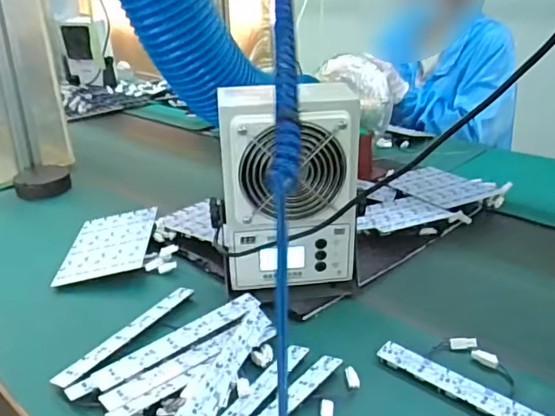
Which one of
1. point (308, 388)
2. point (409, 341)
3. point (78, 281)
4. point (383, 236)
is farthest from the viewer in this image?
point (383, 236)

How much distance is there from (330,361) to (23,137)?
810mm

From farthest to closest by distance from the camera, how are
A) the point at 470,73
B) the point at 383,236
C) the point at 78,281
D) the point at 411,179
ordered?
1. the point at 470,73
2. the point at 411,179
3. the point at 383,236
4. the point at 78,281

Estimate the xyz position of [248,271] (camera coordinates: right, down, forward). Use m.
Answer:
(-0.035, 0.076, 0.646)

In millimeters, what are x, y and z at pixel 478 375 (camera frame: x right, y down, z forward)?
(202, 169, 536)

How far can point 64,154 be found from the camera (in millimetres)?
1152

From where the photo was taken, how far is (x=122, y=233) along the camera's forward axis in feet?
2.656

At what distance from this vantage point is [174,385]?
0.508 m

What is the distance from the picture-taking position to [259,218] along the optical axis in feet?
1.955

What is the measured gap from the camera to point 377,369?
545 mm

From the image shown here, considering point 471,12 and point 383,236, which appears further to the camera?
point 471,12

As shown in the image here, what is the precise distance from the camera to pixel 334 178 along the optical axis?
58.9 centimetres

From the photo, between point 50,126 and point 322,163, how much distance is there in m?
0.799

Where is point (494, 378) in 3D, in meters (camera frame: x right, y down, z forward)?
(0.214, 0.168, 0.525)

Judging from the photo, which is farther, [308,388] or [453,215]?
[453,215]

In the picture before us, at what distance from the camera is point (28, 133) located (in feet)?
3.481

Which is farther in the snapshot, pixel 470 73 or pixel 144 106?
pixel 144 106

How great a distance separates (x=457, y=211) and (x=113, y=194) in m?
0.642

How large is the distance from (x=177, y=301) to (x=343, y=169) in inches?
10.16

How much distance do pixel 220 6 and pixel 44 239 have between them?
740 mm

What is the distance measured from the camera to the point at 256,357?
1.824 feet

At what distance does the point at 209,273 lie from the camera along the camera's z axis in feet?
2.394

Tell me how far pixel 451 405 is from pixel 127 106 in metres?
1.502
